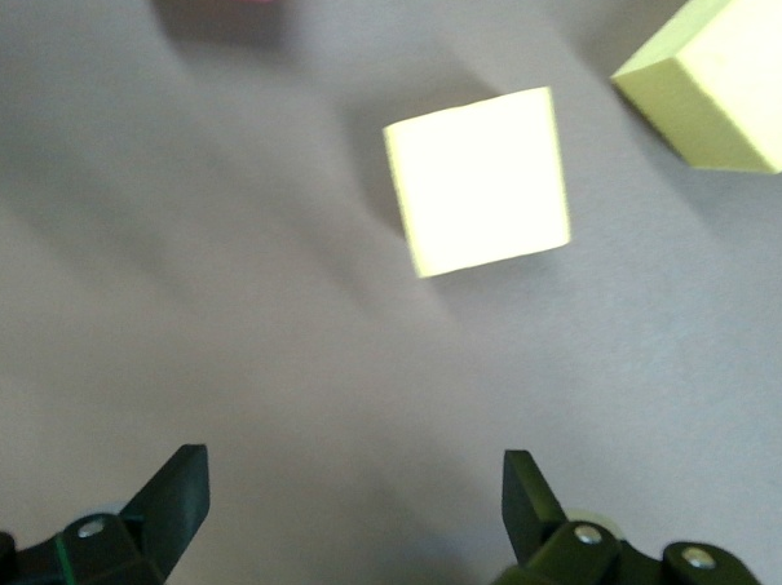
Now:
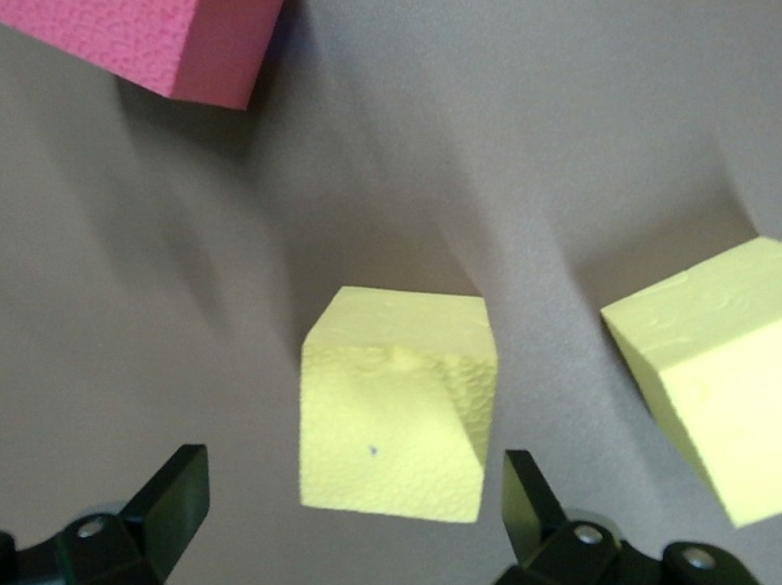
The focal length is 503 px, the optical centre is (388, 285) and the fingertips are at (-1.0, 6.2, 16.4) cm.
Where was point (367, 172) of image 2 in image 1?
[388, 25]
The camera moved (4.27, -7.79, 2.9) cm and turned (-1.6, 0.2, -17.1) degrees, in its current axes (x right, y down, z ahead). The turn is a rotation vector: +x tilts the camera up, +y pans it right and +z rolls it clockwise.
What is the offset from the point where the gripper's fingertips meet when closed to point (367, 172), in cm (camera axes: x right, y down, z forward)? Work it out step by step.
Match in image 1: (388, 25)
Lens distortion: small
With the camera's turn undone = (388, 25) rotated by (1.6, -0.2, 17.1) degrees = (466, 19)
Disparity in y = 19 - 172 = -153 px
Pixels from centre = 19 - 285 = -266 px
Depth = (focal length * move down - pixels from centre * move ahead) / disparity = (503 * (-7.79) - (-266) * 2.9) / (-153) = (-3918.37 - (-771.4)) / (-153) = -3146.97 / (-153) = 20.6 cm
Right of the camera = (x - centre x) * depth / focal length = (367 - 388) * 20.6 / 503 = -0.9 cm
Down from the camera = (y - centre y) * depth / focal length = (172 - 285) * 20.6 / 503 = -4.6 cm
Offset = (right, down, depth) - fingertips = (-0.9, -4.6, 20.6) - (-1.0, 6.2, 16.4) = (0.1, -10.8, 4.2) cm
Between the fingers? no
